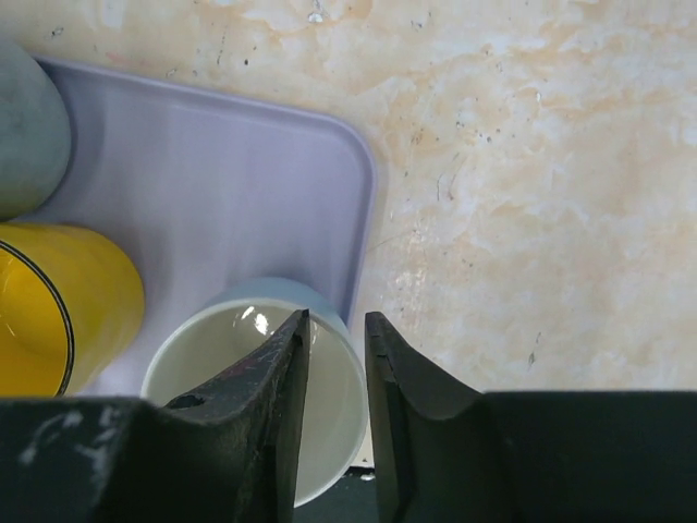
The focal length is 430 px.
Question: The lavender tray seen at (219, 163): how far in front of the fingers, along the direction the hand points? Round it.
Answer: I'd say 12 centimeters.

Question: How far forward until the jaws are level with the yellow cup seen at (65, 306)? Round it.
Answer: That'd be 1 centimeter.

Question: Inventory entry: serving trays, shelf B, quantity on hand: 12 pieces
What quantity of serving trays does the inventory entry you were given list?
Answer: 12 pieces

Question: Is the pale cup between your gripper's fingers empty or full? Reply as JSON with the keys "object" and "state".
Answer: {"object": "pale cup", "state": "empty"}

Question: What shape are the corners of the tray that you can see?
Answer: The tray's visible corner is rounded.

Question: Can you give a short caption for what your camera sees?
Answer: A gripper reaches over a tray of cups on a marbled surface.

